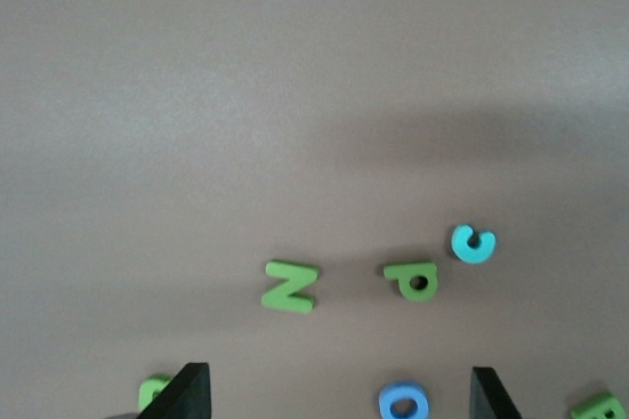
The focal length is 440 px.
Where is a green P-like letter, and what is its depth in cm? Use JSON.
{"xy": [417, 278], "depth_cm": 28.0}
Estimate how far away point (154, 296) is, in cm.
27.9
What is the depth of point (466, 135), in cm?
26.3
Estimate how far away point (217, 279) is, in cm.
27.8
